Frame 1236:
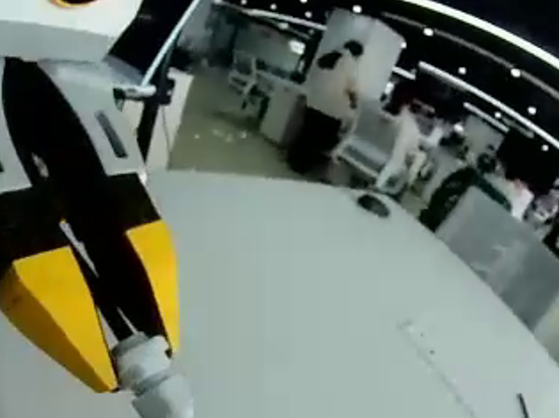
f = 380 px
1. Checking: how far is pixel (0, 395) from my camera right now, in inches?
7.6
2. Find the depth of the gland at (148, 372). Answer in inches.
3.8
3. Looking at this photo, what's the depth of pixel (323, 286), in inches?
21.3
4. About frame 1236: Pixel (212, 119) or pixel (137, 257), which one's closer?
pixel (137, 257)
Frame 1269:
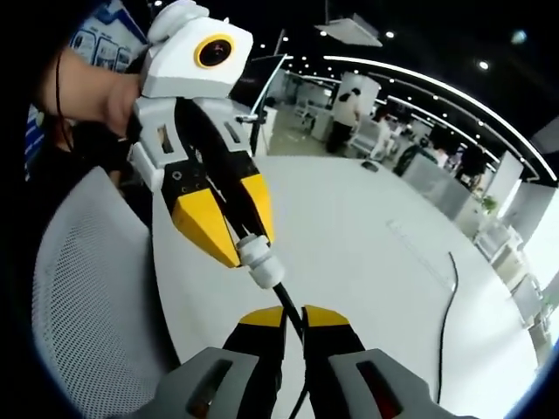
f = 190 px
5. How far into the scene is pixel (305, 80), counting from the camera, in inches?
171.9
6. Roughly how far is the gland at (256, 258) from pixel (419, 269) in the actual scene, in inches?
18.3
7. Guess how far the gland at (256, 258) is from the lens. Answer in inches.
4.0
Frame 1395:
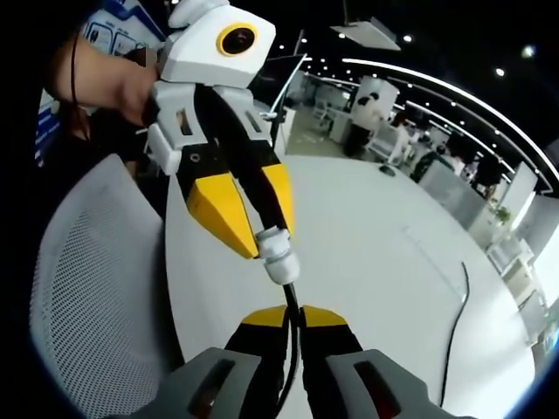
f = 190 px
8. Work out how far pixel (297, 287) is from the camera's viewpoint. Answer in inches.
10.5
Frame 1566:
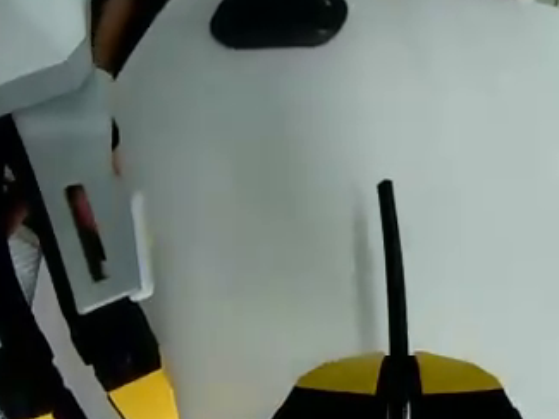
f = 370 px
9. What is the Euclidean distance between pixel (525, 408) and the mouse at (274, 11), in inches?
10.4
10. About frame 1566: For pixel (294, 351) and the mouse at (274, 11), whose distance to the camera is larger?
mouse at (274, 11)
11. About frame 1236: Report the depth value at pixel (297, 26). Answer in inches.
217.0
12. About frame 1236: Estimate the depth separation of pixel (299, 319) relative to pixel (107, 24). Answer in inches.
12.5
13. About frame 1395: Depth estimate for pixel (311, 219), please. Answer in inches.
15.8
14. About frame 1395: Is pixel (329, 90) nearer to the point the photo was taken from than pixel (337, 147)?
No.
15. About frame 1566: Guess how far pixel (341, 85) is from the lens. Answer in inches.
8.2
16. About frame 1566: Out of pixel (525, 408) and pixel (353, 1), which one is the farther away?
pixel (353, 1)
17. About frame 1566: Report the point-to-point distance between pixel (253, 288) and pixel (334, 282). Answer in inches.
1.4
